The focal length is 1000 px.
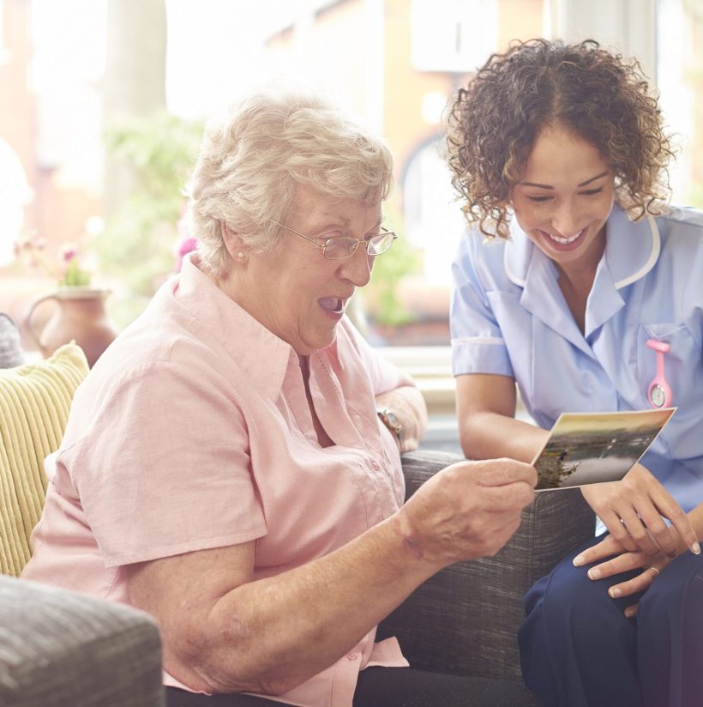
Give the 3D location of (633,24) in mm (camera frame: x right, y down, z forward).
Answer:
(801, -935, 2850)

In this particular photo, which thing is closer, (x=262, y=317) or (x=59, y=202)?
(x=262, y=317)

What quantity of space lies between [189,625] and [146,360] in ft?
1.06

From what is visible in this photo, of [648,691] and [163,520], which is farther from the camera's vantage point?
[648,691]

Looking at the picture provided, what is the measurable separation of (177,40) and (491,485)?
2309mm

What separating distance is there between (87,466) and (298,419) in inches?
13.6

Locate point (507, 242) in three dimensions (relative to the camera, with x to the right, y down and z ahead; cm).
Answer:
(30, -21, 192)

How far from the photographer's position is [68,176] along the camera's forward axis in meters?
3.04

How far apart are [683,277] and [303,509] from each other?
0.83 metres

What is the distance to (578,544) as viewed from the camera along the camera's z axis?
5.69ft

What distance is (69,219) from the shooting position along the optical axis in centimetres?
306

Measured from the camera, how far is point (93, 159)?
3078 millimetres

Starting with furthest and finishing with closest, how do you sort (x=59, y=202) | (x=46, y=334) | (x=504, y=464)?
(x=59, y=202) → (x=46, y=334) → (x=504, y=464)

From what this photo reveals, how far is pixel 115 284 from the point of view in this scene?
2986 mm

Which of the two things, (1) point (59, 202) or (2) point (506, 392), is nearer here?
(2) point (506, 392)

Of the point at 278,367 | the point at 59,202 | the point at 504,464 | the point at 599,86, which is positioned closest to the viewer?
the point at 504,464

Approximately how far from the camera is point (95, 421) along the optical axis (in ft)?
4.03

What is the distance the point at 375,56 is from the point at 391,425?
1.73m

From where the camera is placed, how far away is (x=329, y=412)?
153cm

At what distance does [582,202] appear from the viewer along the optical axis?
1.67 meters

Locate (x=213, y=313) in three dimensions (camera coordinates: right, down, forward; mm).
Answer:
(-188, -54, 1363)

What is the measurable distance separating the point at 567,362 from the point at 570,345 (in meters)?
0.03

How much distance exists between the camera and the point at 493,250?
1923 millimetres
